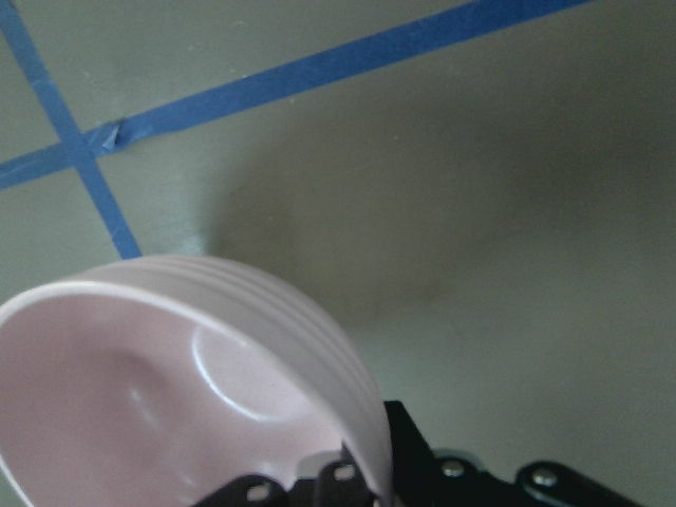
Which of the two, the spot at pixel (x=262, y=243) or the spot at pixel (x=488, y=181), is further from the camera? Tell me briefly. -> The spot at pixel (x=262, y=243) lies farther out.
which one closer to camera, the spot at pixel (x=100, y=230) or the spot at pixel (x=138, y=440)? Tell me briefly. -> the spot at pixel (x=138, y=440)
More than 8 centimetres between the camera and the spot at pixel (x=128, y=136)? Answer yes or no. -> yes
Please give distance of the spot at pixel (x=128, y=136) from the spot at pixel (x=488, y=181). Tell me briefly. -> My estimate is 13.0 centimetres.
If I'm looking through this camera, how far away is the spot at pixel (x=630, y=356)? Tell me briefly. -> The camera is 18.3 centimetres from the spot at pixel (x=630, y=356).
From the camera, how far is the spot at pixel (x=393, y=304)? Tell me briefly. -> The camera is 19.1 centimetres from the spot at pixel (x=393, y=304).
